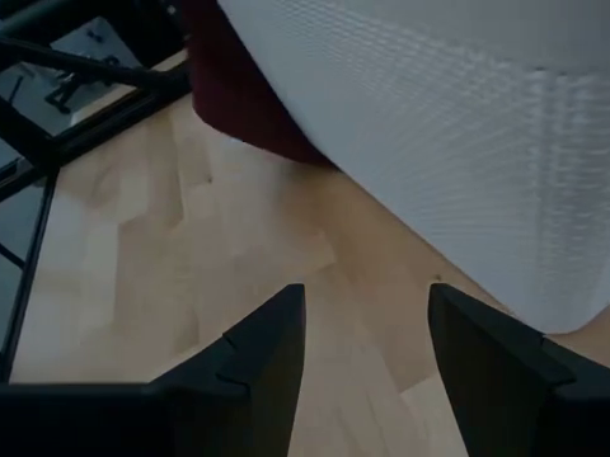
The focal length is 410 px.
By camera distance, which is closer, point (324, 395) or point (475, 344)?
point (475, 344)

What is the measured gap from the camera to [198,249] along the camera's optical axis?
41.0 cm

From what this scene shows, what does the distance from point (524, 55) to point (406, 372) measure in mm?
206

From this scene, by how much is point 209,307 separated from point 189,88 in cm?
41.7

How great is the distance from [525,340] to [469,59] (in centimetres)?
8.3

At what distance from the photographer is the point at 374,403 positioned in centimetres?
25.2

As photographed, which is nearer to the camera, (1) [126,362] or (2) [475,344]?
(2) [475,344]

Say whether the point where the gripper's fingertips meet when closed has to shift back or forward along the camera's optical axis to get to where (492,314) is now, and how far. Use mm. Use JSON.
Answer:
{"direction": "back", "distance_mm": 25}

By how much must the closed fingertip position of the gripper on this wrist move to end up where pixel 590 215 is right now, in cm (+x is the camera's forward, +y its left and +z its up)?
(2.5, -8.1, 2.4)

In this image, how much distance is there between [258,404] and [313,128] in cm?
30.4

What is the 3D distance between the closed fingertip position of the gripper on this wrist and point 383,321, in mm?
184

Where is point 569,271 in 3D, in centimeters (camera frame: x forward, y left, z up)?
(16.5, -11.1, -1.8)

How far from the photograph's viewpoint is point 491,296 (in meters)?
0.259

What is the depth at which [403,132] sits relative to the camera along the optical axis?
0.630 ft

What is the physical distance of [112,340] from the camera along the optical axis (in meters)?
0.380

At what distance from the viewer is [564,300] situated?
0.620 ft

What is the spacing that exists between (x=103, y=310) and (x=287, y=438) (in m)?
0.381

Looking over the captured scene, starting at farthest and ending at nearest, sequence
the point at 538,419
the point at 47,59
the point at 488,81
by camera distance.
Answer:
the point at 47,59 → the point at 488,81 → the point at 538,419

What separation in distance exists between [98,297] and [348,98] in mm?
340

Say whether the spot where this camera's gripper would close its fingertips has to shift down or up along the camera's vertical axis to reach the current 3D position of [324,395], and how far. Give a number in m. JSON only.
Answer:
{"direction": "down", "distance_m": 0.090}

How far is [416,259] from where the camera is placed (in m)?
0.302

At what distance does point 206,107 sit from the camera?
37.9cm

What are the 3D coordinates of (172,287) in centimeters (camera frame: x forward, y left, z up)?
(39.0, 12.4, -5.5)

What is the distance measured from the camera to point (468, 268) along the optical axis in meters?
0.256

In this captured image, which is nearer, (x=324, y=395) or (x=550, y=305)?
(x=550, y=305)

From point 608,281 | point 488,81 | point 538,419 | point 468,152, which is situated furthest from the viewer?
point 608,281

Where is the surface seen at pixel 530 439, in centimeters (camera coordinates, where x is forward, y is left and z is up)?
(6.1, -3.5, -3.2)
